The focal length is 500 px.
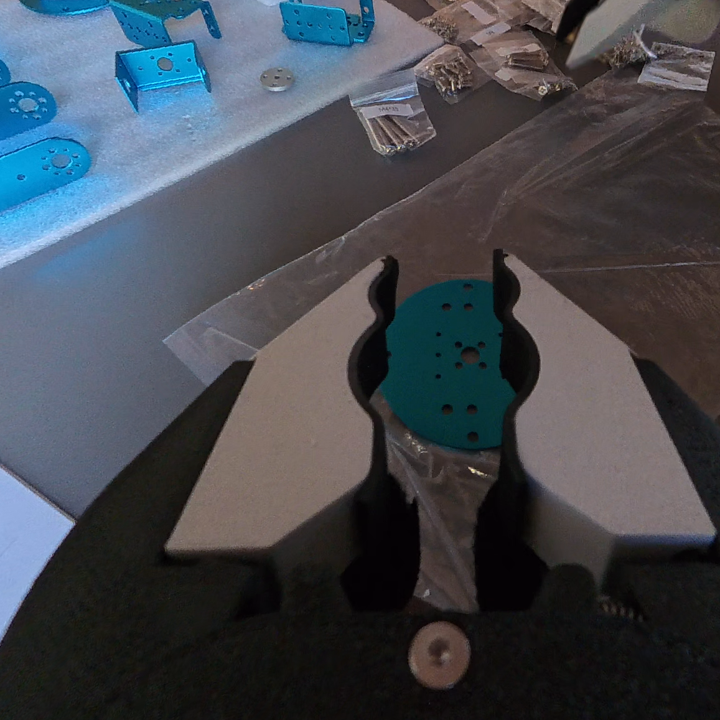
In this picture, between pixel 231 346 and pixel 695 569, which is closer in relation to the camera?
pixel 695 569

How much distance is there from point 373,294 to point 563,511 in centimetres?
6.5

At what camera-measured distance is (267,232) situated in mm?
257

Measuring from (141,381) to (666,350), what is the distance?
0.222 metres

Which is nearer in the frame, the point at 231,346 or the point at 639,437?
the point at 639,437

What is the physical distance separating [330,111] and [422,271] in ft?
0.429

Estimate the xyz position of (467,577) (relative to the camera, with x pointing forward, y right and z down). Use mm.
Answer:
(175, 39, 73)

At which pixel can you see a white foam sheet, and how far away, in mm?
(134,164), 285 mm

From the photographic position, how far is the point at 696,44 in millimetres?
282

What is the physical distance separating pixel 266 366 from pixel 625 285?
185 millimetres

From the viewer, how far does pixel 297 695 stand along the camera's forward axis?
0.052m

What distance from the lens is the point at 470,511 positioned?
184 mm

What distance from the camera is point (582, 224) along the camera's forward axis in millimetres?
232

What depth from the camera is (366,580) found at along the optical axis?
7.12 inches

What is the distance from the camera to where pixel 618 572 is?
0.201ft

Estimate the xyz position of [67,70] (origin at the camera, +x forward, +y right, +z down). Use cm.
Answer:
(33.1, -17.6, -18.1)

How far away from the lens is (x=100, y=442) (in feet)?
0.721

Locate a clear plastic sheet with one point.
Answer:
(662, 213)
